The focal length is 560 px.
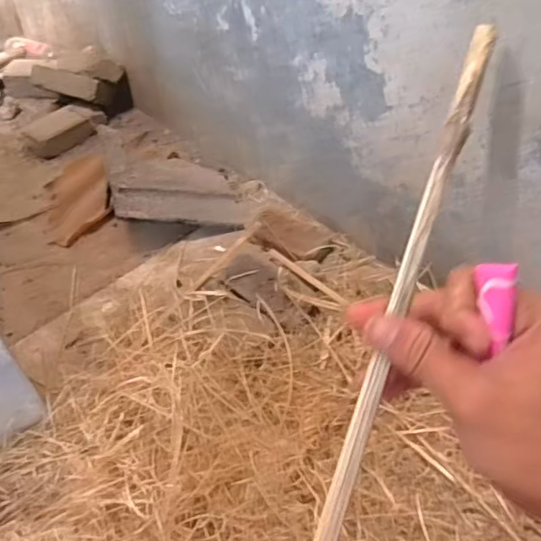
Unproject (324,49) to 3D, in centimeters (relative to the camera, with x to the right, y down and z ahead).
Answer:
(9.7, -39.5, 100.6)

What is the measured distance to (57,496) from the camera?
0.868m

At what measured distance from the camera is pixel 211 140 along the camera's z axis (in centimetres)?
143.6

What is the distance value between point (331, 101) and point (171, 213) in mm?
415

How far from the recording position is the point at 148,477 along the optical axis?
0.834m

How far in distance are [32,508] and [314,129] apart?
83.4cm

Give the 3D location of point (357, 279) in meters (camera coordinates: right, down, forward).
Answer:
(0.169, 0.017, 1.095)

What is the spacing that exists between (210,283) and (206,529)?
454 millimetres

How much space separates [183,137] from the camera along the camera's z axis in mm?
1519

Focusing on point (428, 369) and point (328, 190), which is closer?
point (428, 369)

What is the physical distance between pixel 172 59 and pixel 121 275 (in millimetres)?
575

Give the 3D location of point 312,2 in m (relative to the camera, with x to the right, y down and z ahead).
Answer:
(0.072, -0.462, 0.966)

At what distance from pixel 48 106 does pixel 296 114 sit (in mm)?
850

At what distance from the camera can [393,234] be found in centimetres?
110.0

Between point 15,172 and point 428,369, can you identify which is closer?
point 428,369

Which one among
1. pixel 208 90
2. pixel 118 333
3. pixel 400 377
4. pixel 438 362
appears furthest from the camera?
pixel 208 90

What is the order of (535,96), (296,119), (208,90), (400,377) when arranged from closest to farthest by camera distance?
(400,377)
(535,96)
(296,119)
(208,90)

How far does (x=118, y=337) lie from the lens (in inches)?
40.26

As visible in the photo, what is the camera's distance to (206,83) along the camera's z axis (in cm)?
131.9

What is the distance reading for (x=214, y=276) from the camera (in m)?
1.103

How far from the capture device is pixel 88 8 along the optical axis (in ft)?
4.999

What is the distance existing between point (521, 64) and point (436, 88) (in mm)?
136

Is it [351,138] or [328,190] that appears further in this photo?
[328,190]
